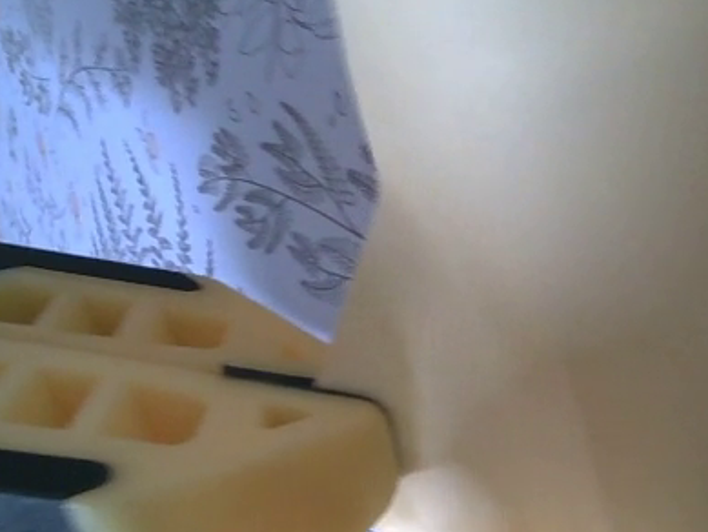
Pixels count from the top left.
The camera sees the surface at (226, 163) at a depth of 17.0cm.
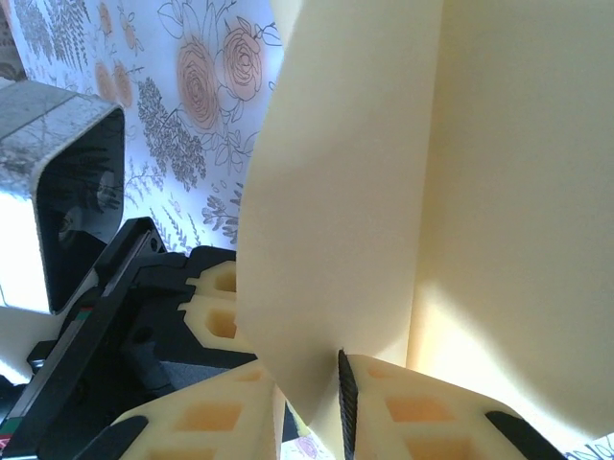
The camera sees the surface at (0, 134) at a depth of 7.2cm.
